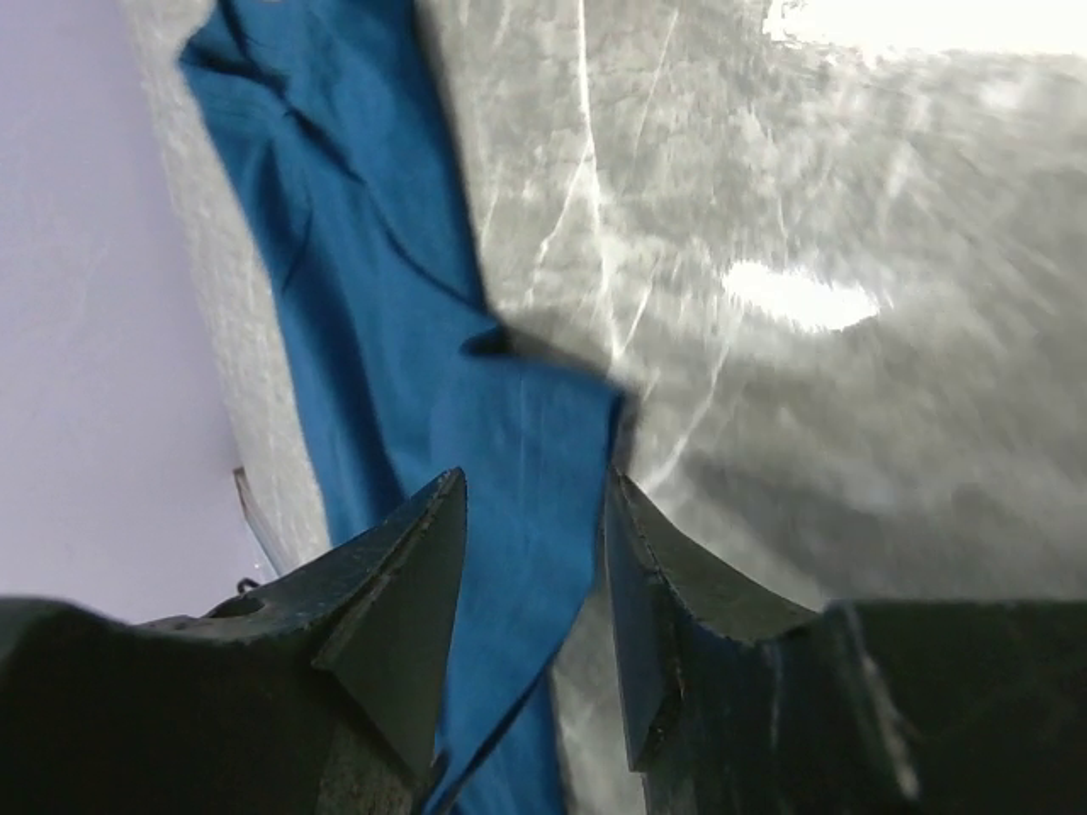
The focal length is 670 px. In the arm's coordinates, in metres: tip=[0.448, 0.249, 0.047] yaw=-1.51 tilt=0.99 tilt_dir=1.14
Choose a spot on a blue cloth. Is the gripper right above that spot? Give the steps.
Blue cloth: at (315, 89)
Where the gripper would land: (621, 450)
Gap right in the image: about -0.144 m
Gap up in the image: about 0.079 m
Image right, in the arm's axes = (cos(yaw), sin(yaw)) = (cos(-1.51), sin(-1.51)) = (0.061, -0.998)
Image up, in the arm's axes = (-sin(yaw), cos(yaw)) = (0.998, 0.061)
Move = gap right * image right + gap up * image up = -0.144 * (0.061, -0.998) + 0.079 * (0.998, 0.061) = (0.070, 0.149) m
Target = tip + move = (0.448, 0.249) + (0.070, 0.149) = (0.518, 0.398) m
Distance to move = sqrt(0.070^2 + 0.149^2) = 0.165 m
Lined up (within 0.02 m)? 0.165 >= 0.02, so no
